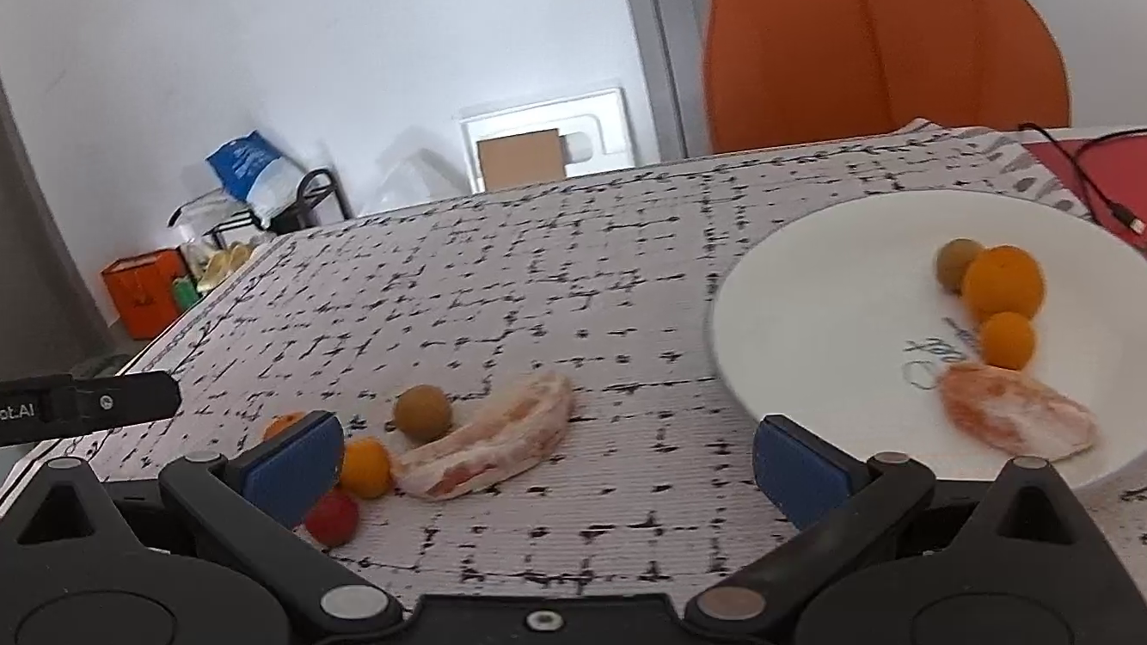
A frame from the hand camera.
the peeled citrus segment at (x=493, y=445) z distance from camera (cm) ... 24.6
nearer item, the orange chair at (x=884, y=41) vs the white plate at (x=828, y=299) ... white plate
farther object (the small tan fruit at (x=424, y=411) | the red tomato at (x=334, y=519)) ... small tan fruit
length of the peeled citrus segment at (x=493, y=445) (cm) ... 8.3
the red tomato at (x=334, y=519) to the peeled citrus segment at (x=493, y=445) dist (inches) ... 2.8
